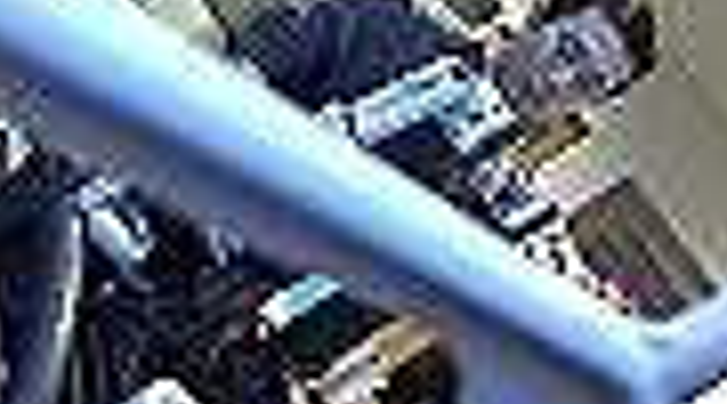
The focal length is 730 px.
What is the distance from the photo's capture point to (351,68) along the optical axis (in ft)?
3.862

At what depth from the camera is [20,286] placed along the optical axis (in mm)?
706

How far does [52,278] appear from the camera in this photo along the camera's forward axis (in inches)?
24.41

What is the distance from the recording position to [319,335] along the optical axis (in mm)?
1094

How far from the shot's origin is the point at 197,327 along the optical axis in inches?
38.42

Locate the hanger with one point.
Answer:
[335, 189]

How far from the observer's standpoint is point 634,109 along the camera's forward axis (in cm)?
377.2
